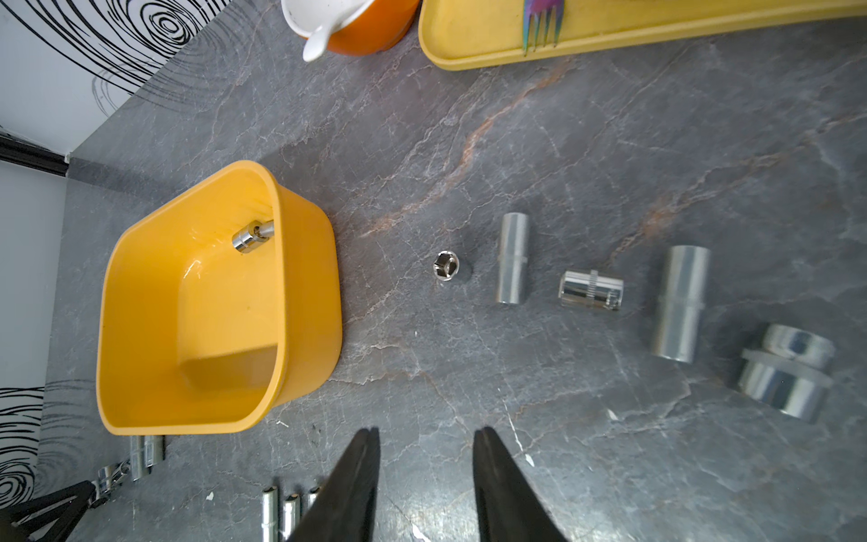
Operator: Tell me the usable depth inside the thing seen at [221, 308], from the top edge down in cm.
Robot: 6.2 cm
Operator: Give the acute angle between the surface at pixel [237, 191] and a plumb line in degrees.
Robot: 5°
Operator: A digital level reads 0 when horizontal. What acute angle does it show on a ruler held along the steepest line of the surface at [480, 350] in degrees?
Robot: 0°
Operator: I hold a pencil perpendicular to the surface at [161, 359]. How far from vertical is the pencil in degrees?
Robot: 86°
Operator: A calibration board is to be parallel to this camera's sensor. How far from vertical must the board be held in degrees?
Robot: 64°
